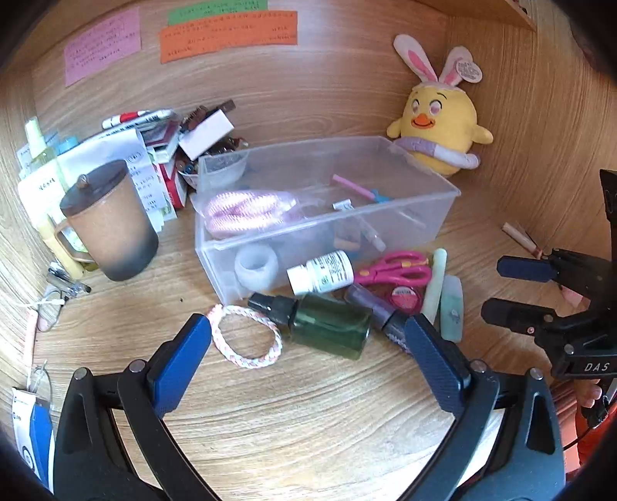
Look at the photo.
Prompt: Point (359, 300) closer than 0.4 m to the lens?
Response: yes

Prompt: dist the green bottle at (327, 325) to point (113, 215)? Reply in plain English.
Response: Around 0.216 m, point to point.

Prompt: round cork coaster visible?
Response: no

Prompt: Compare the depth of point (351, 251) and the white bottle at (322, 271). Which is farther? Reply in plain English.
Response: Point (351, 251).

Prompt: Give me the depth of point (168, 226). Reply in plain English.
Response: About 0.281 m.

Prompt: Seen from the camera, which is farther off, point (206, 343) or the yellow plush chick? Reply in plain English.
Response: That's the yellow plush chick.

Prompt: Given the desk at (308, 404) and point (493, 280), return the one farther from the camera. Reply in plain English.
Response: Looks like point (493, 280).

